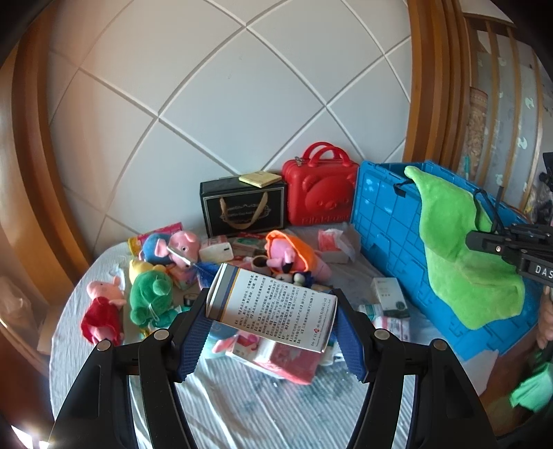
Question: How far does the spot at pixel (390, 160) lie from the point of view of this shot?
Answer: 917 mm

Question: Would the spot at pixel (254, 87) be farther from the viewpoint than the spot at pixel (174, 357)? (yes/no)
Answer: Yes

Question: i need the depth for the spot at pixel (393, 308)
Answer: 449 mm

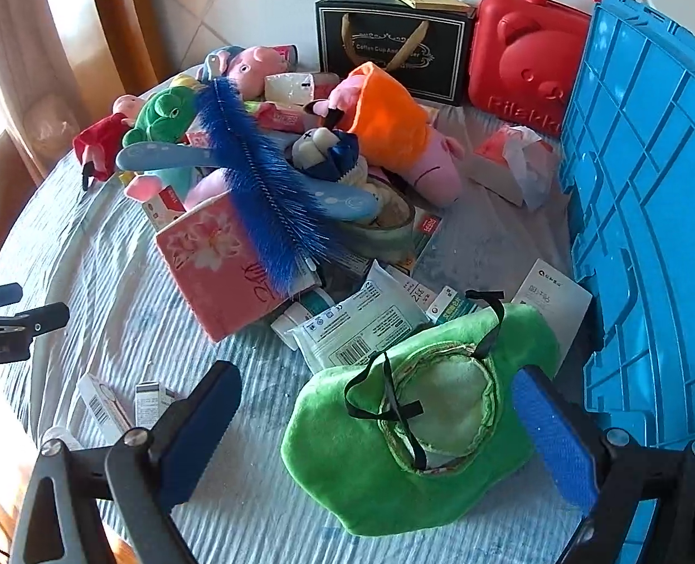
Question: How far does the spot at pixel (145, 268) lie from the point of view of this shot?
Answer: 395 mm

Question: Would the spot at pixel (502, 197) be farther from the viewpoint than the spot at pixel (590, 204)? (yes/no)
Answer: Yes

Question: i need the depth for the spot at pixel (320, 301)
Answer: 320 mm

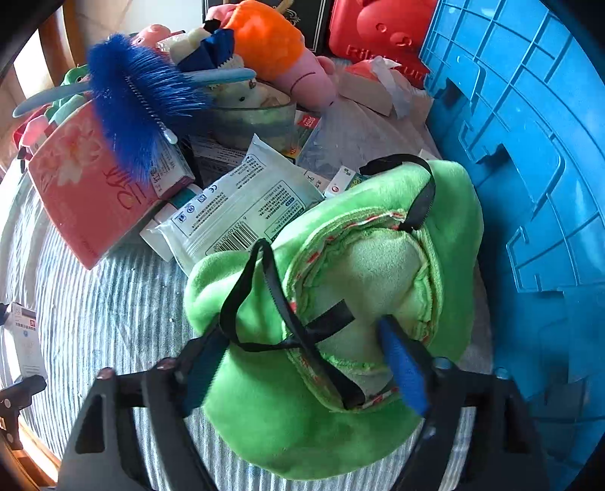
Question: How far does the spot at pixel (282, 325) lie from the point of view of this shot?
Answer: 94 mm

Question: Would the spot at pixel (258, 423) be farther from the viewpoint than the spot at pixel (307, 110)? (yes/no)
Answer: No

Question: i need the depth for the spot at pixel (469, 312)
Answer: 120 mm

